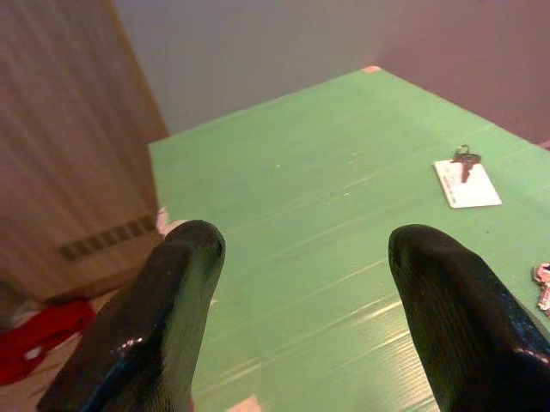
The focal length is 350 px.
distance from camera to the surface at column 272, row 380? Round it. That's 29cm.
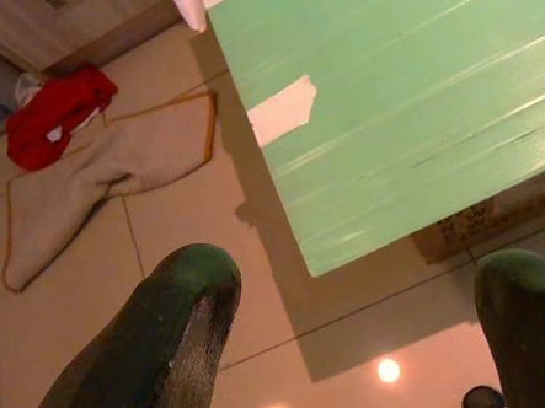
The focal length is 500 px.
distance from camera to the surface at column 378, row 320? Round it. That's 76cm.
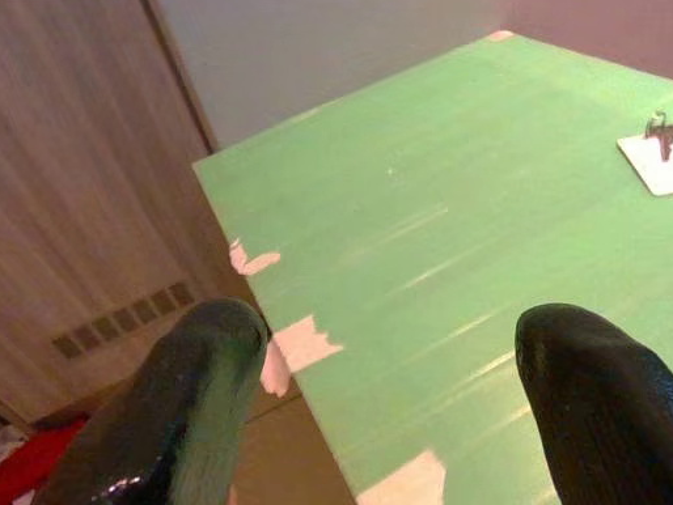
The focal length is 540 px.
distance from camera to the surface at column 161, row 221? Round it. That's 85cm.
